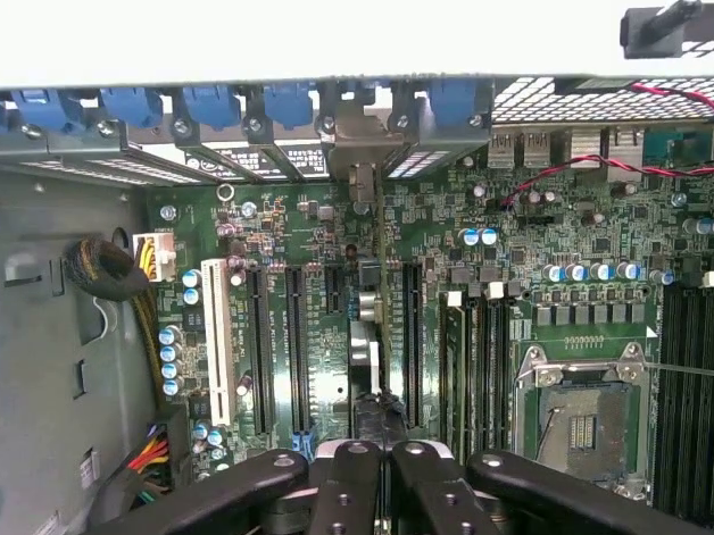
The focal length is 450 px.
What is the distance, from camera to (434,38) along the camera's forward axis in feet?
0.271

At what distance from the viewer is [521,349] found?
0.801ft

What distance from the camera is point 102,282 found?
0.173 metres

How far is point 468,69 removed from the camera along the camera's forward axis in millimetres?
84

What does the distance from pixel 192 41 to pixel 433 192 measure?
6.68 inches

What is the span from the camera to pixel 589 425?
0.812ft

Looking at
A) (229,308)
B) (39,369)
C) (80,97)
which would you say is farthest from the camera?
(229,308)

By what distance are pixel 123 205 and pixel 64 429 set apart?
0.347ft

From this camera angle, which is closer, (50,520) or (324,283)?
(50,520)

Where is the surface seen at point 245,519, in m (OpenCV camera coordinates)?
(-0.024, 0.053, 0.093)

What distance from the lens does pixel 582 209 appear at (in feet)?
0.780

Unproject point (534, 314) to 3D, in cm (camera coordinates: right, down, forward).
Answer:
(9.5, 2.5, 23.9)

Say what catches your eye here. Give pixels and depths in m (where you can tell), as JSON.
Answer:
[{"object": "gpu", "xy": [364, 361]}, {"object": "motherboard", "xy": [447, 223], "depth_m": 0.237}]

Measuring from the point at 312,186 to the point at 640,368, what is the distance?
20.6 cm

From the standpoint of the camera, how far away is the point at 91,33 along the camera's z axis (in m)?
0.079

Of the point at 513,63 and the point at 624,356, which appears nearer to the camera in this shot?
the point at 513,63

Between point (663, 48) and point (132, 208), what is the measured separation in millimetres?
224

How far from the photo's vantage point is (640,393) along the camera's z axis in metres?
0.247
